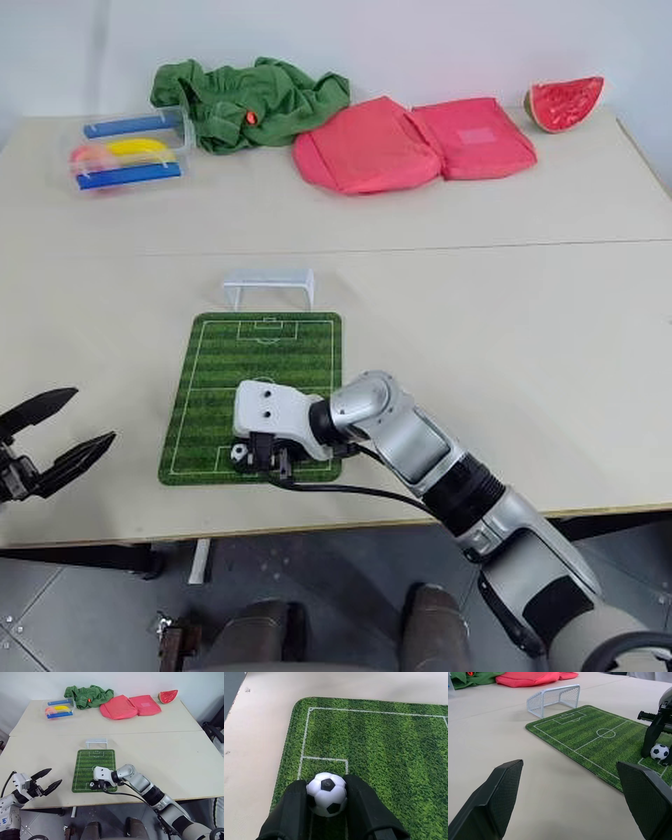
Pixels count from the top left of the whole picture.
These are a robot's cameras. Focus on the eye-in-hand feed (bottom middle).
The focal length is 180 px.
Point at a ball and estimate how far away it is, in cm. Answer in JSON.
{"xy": [327, 794], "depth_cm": 8.0}
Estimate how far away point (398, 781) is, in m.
0.106
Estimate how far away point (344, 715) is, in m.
0.134
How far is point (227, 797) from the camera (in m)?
0.102
